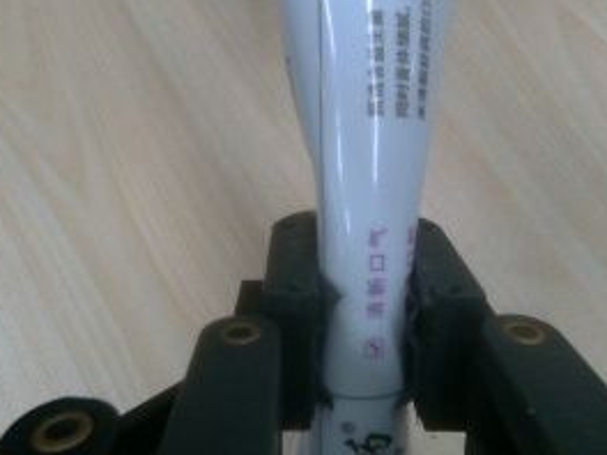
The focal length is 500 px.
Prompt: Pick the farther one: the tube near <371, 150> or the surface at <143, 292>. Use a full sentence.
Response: Of the tube near <371, 150> and the surface at <143, 292>, the camera is farther from the surface at <143, 292>.

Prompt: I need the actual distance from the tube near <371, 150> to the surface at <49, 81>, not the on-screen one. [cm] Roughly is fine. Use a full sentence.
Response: Measured in 3D, the distance from the tube near <371, 150> to the surface at <49, 81> is 16cm.

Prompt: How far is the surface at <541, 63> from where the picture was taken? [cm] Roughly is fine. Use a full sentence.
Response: The distance from the camera to the surface at <541, 63> comes out to 19cm.

